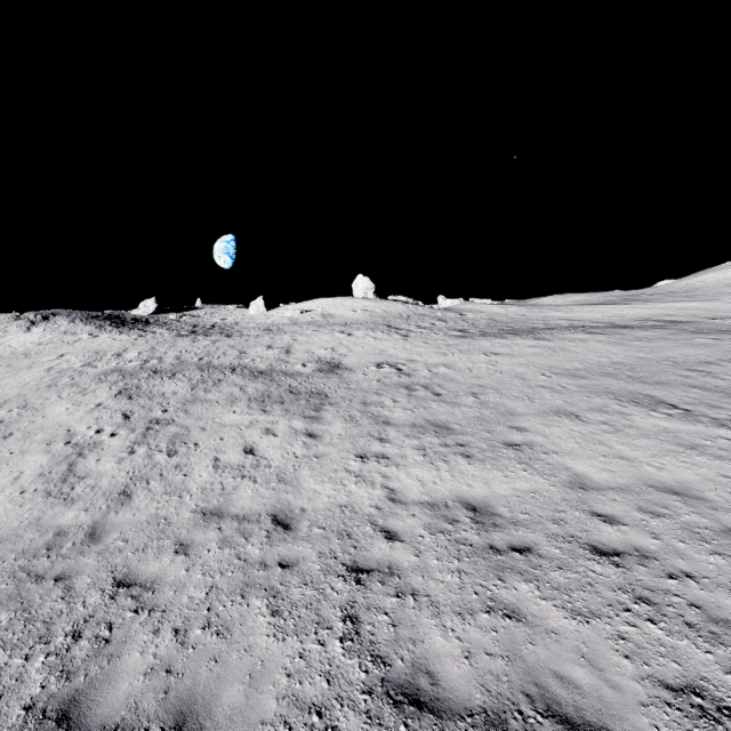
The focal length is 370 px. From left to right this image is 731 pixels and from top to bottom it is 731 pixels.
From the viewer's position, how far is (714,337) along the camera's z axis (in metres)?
19.3

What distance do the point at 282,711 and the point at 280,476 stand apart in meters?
5.74

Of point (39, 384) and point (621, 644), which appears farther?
point (39, 384)

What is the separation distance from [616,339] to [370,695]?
22147mm

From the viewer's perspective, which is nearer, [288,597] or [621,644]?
[621,644]

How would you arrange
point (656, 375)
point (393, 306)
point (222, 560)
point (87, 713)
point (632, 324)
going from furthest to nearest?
point (393, 306) → point (632, 324) → point (656, 375) → point (222, 560) → point (87, 713)

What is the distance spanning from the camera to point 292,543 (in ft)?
23.2

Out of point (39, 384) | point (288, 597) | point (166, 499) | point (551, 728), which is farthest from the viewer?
point (39, 384)

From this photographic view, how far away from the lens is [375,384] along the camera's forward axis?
16453 millimetres

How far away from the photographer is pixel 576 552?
6168 millimetres

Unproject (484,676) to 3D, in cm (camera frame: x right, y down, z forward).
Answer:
(141, 369, 433)

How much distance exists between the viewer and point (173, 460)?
11094 mm

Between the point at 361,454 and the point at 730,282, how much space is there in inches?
2240

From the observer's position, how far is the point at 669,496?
7.43 metres

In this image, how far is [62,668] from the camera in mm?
4887

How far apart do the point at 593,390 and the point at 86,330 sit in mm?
45020

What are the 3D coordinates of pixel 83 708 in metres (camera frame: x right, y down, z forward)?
(-3.36, 4.09, 4.36)

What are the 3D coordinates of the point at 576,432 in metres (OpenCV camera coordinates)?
(6.02, 1.91, 10.45)

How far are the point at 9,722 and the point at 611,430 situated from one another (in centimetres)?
1293

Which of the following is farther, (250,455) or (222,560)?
(250,455)

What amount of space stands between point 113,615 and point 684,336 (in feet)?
86.7

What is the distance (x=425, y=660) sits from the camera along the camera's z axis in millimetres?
4586

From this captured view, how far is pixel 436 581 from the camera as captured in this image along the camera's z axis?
582 cm
